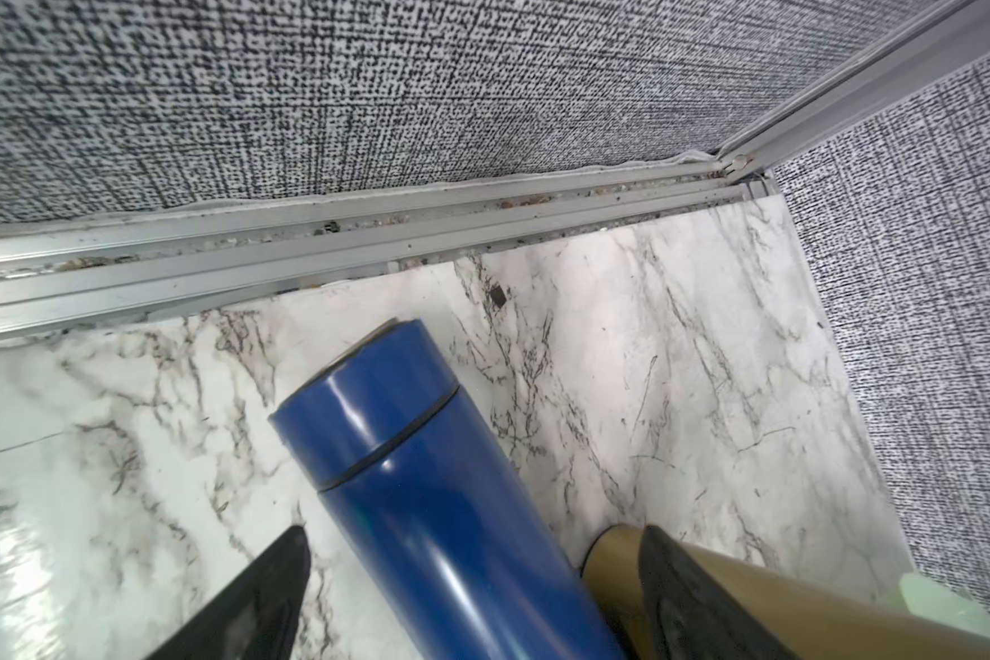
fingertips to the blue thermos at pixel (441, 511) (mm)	28
